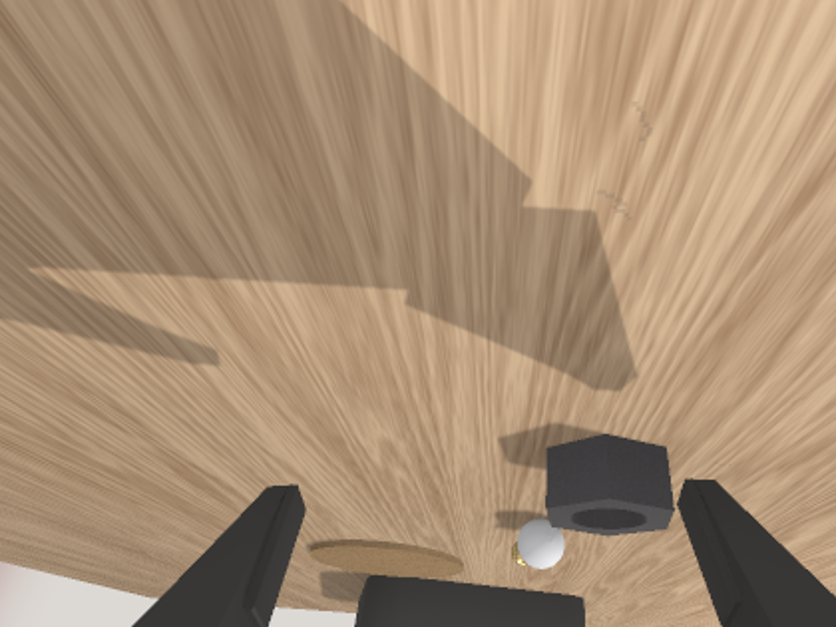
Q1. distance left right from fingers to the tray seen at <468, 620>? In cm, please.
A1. left by 1.5 cm

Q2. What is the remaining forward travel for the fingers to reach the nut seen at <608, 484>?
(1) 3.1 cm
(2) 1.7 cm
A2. 2

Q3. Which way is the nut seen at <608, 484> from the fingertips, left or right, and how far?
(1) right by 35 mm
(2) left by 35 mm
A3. 1

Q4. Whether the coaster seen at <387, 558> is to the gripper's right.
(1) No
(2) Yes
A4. 1

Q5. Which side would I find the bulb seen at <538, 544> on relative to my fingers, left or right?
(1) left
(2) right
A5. 2

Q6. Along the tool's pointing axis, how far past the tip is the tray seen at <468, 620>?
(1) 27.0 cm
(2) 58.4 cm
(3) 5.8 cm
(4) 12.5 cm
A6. 4

